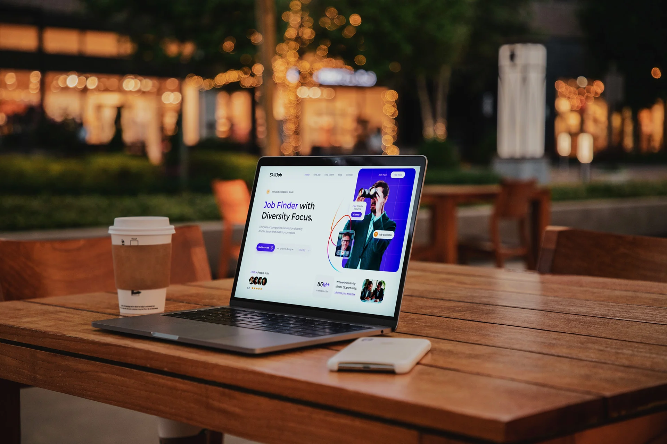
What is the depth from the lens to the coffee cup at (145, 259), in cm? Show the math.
Opposite edges: (141, 216), (141, 314)
Physical size across the view ~ 20.3 cm
Size in the image = 314 - 216 = 98 px
Focal length ~ 760 px
Depth = focal length * physical size / size in the image = 760 * 20.3 / 98 = 157.4 cm
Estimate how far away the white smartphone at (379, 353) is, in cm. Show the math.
Opposite edges: (327, 367), (430, 344)
Physical size across the view ~ 15.4 cm
Size in the image = sqrt((430 - 327)**2 + (367 - 344)**2) = 106 px
Depth = focal length * physical size / size in the image = 760 * 15.4 / 106 = 110.4 cm
